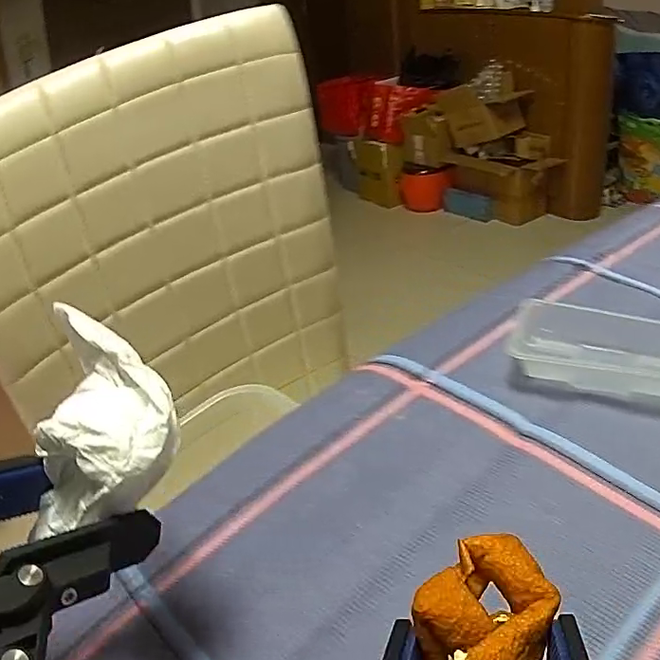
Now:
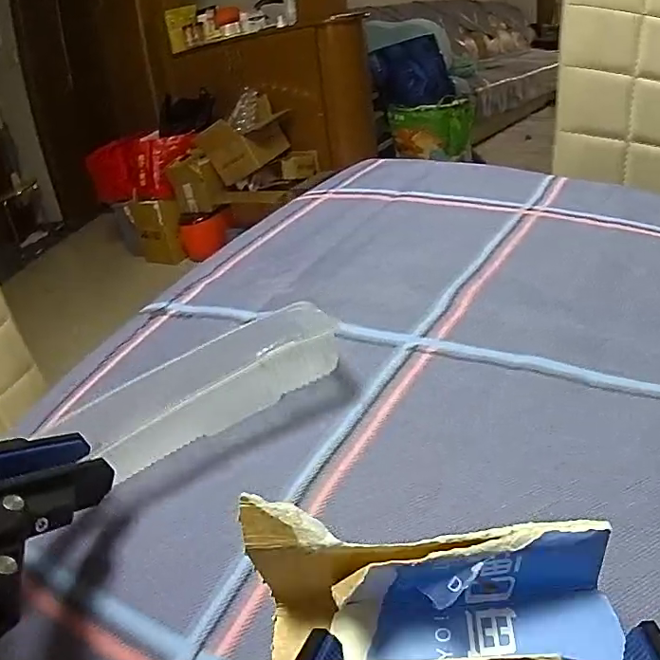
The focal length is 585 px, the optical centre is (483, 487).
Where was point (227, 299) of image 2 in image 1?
[648, 278]
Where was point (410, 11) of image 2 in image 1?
[648, 22]
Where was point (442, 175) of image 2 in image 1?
out of view
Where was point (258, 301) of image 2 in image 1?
out of view
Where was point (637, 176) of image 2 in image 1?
out of view
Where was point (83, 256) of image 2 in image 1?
hidden
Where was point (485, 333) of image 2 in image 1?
out of view
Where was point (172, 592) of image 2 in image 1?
out of view
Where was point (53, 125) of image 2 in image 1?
hidden
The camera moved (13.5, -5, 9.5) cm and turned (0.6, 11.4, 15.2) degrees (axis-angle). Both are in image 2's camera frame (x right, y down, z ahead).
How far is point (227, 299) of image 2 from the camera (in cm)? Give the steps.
In image 1: (648, 278)
Lens distortion: too large to triangulate
Estimated depth ~ 28.7 cm
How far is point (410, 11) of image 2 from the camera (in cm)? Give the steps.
In image 1: (648, 22)
Lens distortion: too large to triangulate
Estimated depth ~ 289.2 cm
